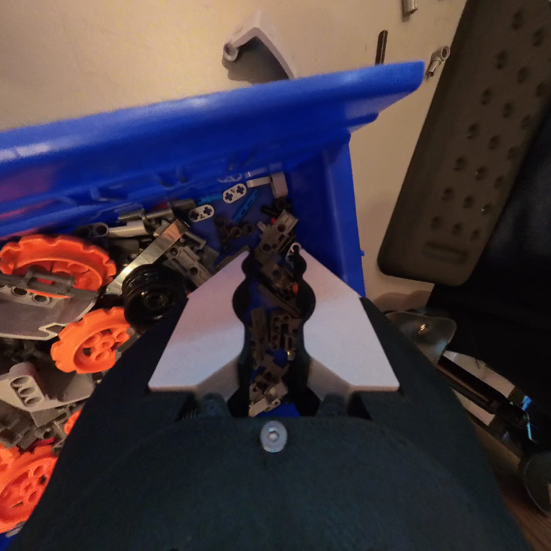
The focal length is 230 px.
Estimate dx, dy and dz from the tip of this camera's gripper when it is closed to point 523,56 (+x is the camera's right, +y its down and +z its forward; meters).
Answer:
(0.169, -0.134, 0.006)

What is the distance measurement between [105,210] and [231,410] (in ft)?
0.53

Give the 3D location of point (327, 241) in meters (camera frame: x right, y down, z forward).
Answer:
(0.030, -0.020, 0.134)

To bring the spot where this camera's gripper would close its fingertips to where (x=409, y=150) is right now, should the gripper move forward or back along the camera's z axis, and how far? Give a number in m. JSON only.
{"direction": "forward", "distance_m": 0.025}

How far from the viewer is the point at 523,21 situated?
0.15 metres

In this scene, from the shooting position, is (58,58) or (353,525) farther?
(58,58)

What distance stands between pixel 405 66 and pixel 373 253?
15.5cm

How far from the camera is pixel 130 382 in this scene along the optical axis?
0.06 meters

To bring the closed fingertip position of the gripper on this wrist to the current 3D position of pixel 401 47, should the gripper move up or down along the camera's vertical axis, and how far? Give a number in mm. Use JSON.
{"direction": "up", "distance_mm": 133}

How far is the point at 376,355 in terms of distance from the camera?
71 mm

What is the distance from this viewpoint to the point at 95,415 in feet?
0.18

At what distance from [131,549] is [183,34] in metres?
0.18

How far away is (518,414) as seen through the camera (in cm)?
26.3

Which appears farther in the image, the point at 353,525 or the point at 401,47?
the point at 401,47

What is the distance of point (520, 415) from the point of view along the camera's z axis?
0.26 metres

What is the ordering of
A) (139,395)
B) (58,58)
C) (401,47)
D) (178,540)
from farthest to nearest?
(401,47)
(58,58)
(139,395)
(178,540)

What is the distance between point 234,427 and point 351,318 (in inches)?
2.07

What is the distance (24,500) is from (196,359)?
7.14 inches

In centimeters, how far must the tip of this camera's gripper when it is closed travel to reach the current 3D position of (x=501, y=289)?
20.0

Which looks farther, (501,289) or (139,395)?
(501,289)

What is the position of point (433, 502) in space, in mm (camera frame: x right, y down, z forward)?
(28, 40, 41)

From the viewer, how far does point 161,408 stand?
5.8 cm

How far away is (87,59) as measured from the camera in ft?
0.36

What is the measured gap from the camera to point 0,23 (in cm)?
9.7

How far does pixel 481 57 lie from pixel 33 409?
1.096ft

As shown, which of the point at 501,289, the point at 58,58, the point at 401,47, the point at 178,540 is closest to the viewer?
the point at 178,540

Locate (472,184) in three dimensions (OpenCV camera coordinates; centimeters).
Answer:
(15.3, -7.0, 17.9)
